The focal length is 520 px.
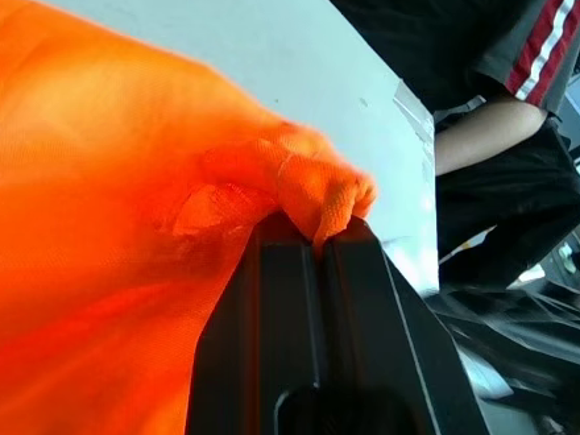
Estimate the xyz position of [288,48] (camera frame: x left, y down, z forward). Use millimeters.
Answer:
(2, -140, 421)

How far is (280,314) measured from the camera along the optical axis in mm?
67

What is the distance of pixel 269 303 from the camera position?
0.222ft

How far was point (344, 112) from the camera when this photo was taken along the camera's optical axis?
44.3 centimetres

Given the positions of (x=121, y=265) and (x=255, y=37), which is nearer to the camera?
(x=121, y=265)

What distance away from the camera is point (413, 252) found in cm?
40.1

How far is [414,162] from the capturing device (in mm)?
516

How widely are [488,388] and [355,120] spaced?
1.086 ft

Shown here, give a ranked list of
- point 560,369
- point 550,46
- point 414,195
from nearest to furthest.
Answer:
point 560,369 < point 414,195 < point 550,46

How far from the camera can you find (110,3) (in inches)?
10.43

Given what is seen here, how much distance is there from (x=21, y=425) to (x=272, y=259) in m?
0.068

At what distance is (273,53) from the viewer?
1.291ft

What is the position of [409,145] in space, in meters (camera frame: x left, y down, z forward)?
(-0.120, -0.073, 0.530)

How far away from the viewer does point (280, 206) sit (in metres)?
0.087

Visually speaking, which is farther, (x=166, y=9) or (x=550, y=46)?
(x=550, y=46)

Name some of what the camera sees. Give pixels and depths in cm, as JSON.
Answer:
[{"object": "black shirt", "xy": [480, 12], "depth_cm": 80.9}]

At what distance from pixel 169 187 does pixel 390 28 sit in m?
0.821

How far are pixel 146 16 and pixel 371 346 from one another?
0.896 feet
